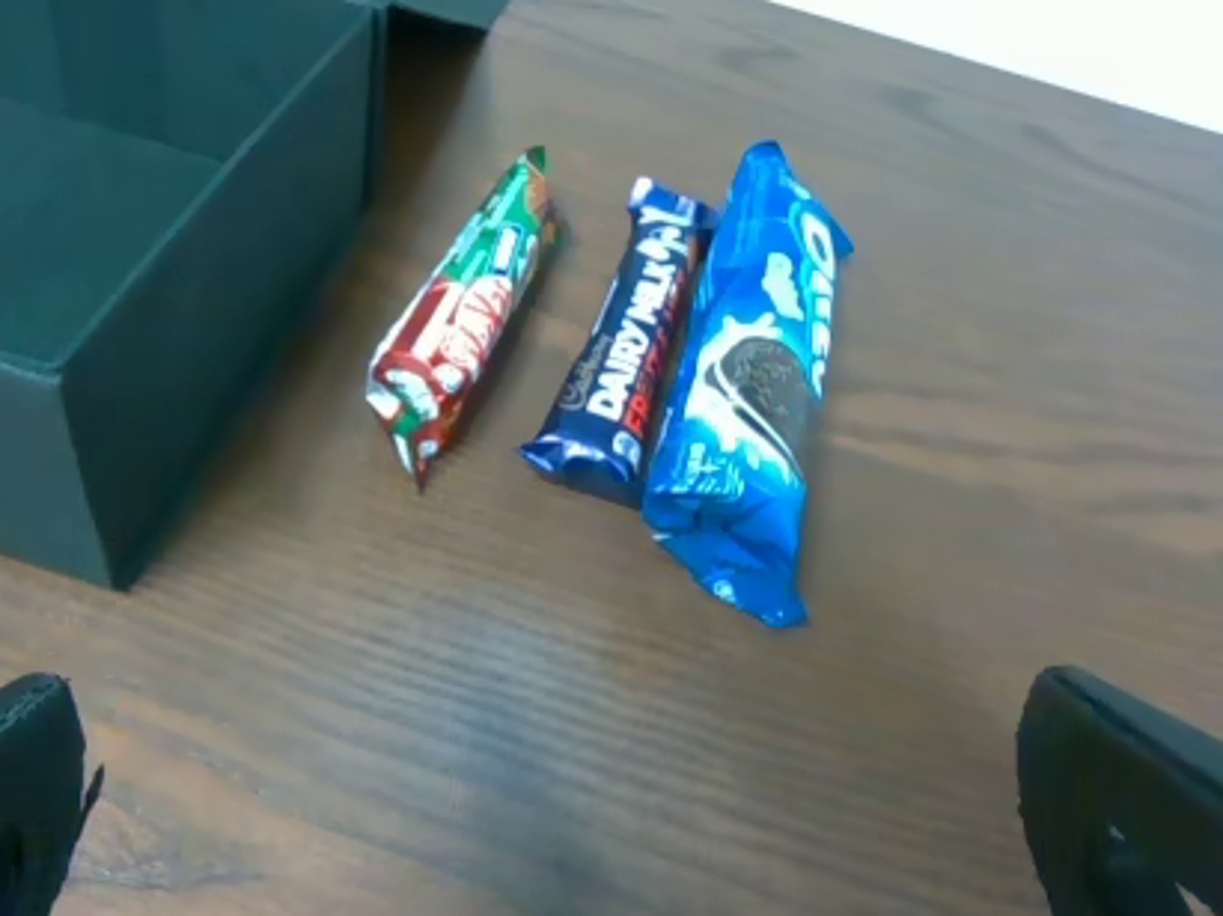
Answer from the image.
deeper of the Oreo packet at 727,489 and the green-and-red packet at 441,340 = green-and-red packet
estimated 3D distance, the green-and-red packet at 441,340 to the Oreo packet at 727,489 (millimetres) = 95
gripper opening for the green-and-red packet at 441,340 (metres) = 0.03
